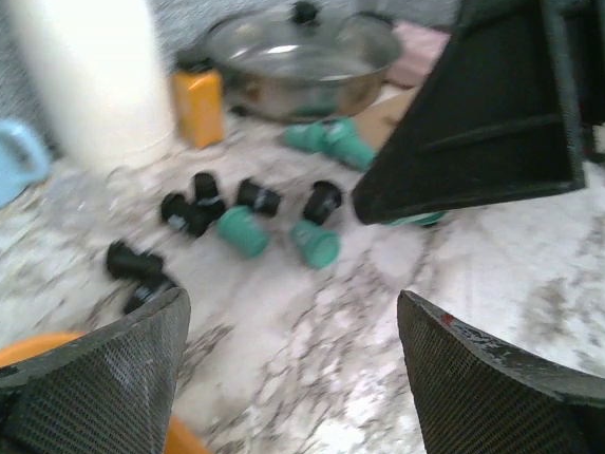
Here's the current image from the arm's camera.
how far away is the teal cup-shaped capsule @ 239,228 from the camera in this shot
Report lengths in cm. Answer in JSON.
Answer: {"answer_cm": 37.2}
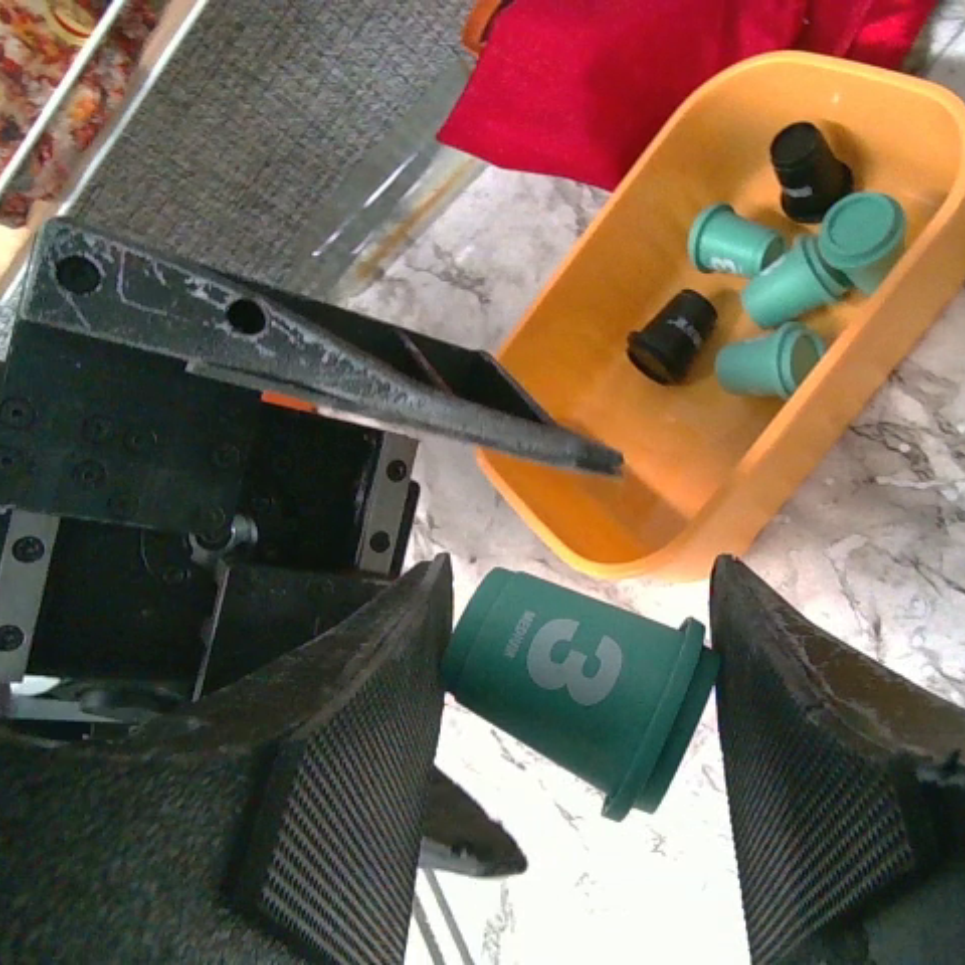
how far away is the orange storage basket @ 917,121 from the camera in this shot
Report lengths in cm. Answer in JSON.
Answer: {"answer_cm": 32.8}
